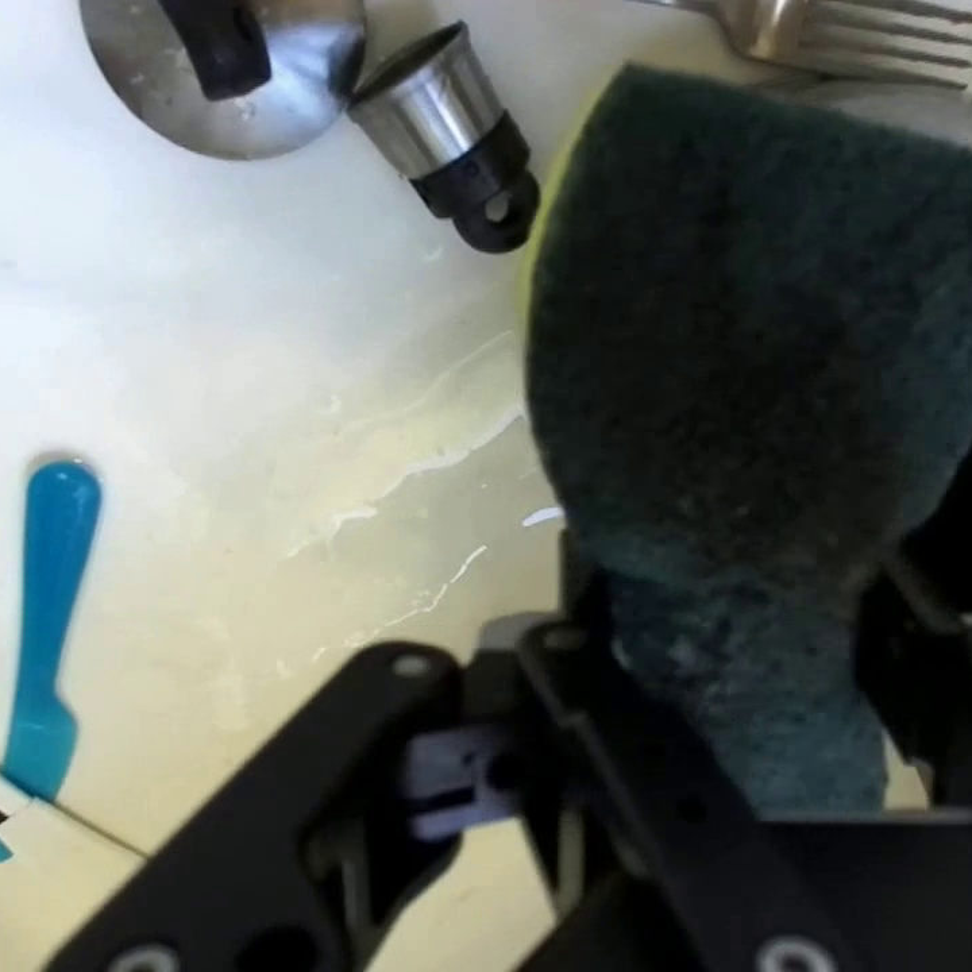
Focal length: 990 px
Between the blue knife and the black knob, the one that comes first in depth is the black knob.
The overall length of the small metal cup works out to 6.3 cm.
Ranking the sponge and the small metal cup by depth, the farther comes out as the small metal cup.
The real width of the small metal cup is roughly 3.6 cm.
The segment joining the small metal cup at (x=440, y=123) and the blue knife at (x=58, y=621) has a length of 21.7 cm.
